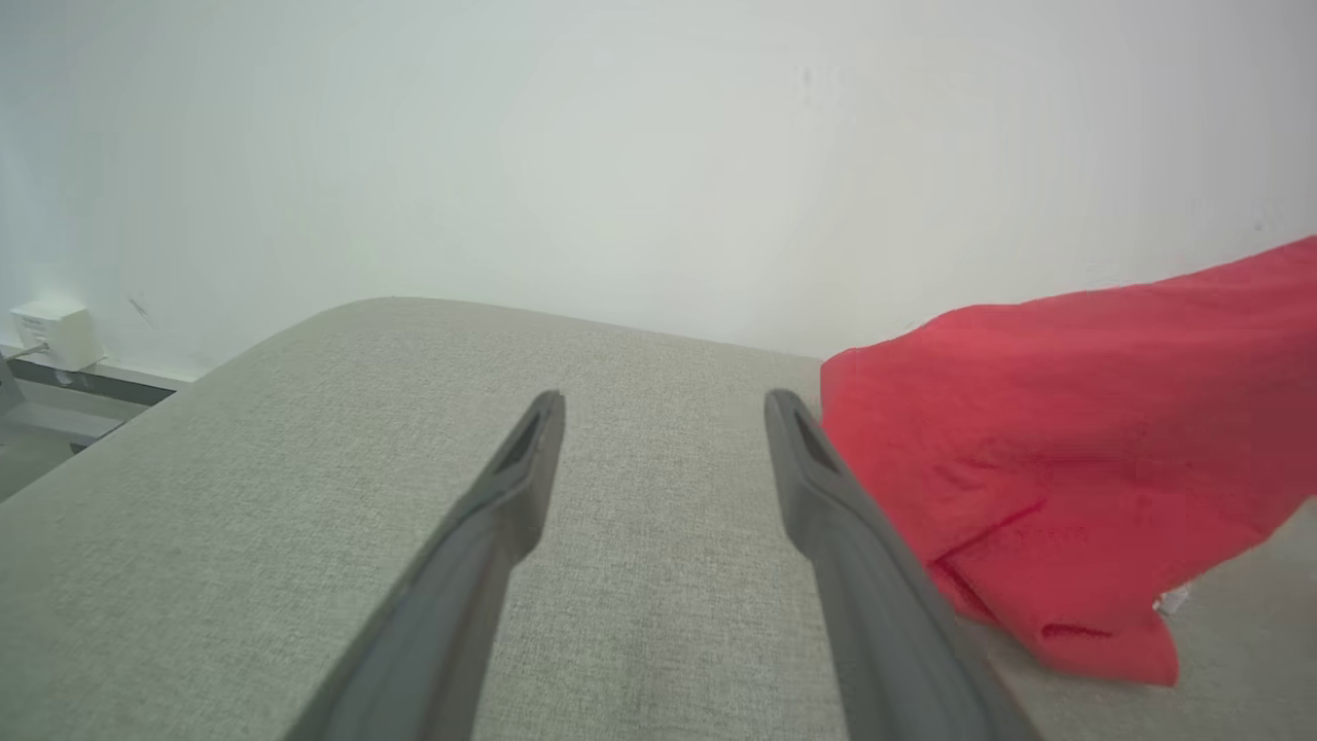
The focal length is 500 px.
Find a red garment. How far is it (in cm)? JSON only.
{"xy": [1072, 433], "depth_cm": 20.9}
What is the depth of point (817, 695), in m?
0.185
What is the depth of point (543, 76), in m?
0.517
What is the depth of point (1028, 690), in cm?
19.4
